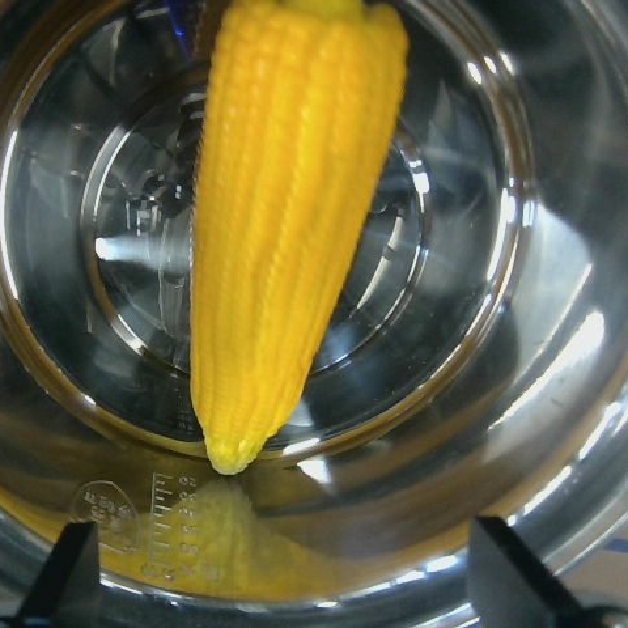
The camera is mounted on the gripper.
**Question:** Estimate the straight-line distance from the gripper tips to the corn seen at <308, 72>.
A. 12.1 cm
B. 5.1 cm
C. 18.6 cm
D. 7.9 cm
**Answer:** A

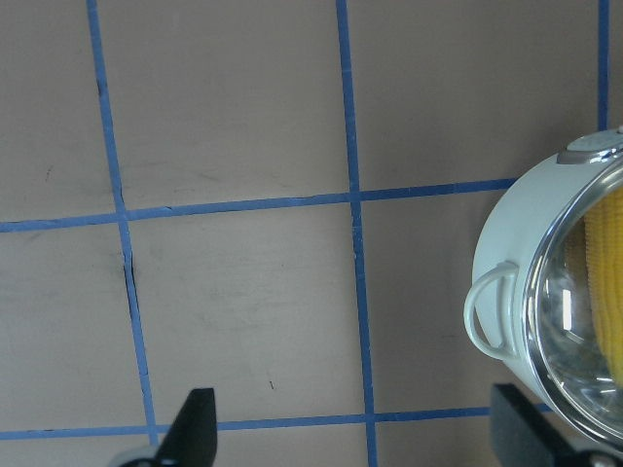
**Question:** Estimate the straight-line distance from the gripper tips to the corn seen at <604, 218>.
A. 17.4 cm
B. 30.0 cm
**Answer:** B

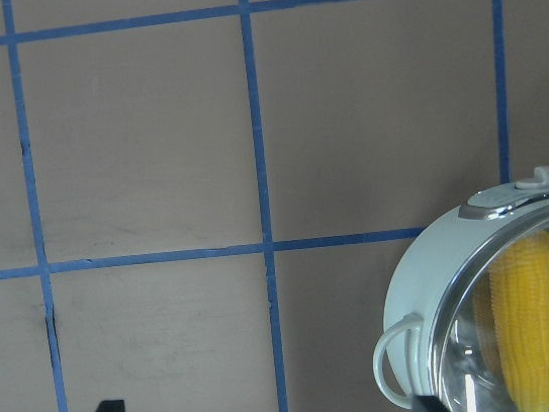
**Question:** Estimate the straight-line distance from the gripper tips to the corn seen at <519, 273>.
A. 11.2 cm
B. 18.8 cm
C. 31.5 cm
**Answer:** C

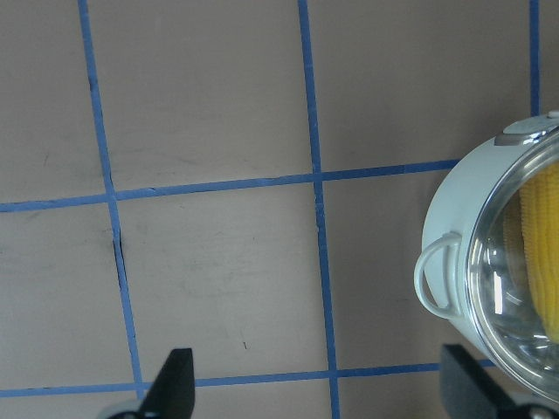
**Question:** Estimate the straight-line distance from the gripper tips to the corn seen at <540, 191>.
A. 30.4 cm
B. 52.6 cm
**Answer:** A

